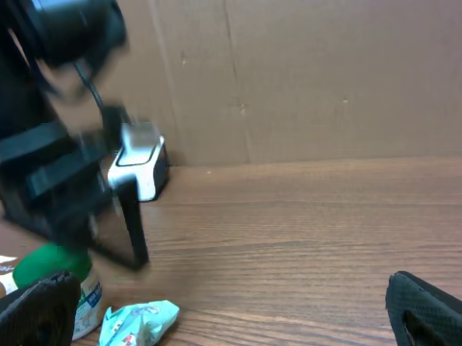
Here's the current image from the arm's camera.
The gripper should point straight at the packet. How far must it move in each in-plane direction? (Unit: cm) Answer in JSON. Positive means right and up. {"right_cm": -8.9, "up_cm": -16.5}
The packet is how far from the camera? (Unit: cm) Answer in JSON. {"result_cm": 27.6}
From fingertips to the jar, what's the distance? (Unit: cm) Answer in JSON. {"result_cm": 28.6}
